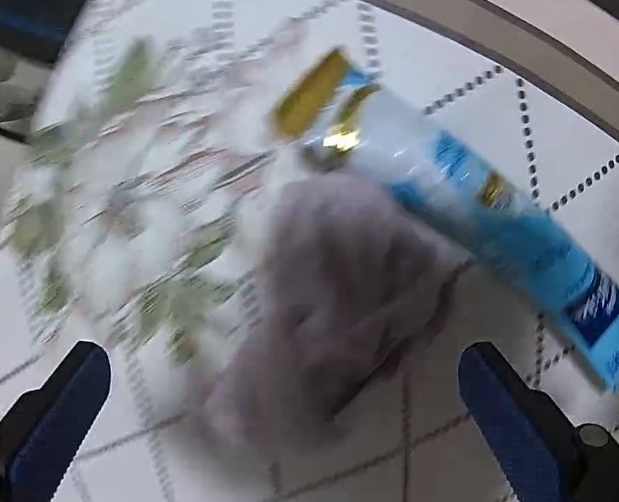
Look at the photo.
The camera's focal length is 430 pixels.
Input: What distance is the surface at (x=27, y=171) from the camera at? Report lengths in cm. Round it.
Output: 14 cm
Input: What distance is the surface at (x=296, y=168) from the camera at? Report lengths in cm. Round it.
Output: 13 cm
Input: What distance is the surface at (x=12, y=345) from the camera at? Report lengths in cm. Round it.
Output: 15 cm
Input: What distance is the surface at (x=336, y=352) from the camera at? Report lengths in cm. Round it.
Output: 13 cm
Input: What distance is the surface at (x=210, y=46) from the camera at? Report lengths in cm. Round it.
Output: 13 cm
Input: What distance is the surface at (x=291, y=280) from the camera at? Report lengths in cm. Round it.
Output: 13 cm
